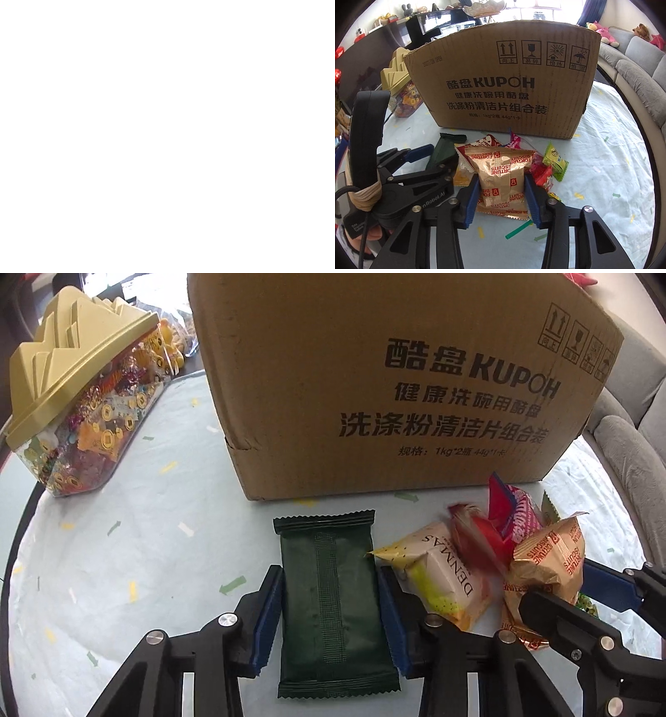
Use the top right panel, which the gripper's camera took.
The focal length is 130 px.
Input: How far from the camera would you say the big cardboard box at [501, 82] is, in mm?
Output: Roughly 120 mm.
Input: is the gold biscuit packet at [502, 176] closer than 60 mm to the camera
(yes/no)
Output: No.
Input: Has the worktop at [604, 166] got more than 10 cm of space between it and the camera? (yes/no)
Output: Yes.
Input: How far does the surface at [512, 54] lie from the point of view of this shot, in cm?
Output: Roughly 9.2 cm.
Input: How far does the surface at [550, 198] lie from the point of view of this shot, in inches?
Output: Roughly 3.1 in.
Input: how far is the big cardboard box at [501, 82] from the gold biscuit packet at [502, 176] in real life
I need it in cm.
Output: Roughly 9.0 cm.
